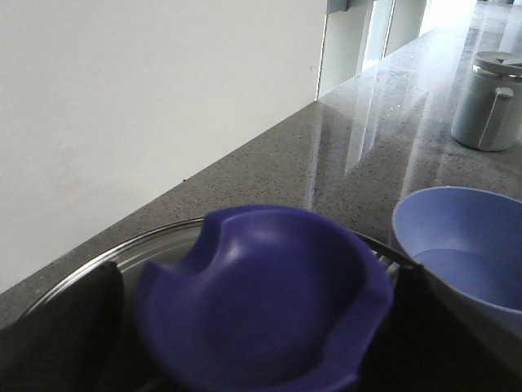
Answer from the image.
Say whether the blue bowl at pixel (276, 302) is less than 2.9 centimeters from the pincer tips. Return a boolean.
true
